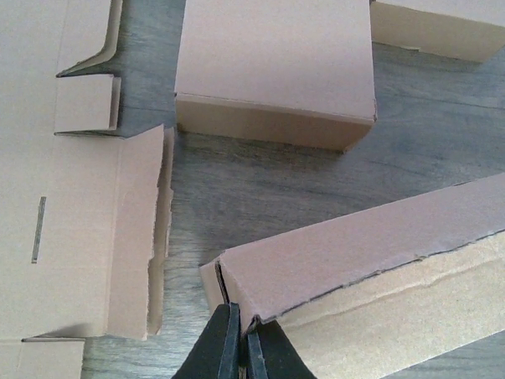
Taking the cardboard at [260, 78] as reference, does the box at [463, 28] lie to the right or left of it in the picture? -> right
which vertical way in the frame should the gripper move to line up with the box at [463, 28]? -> up
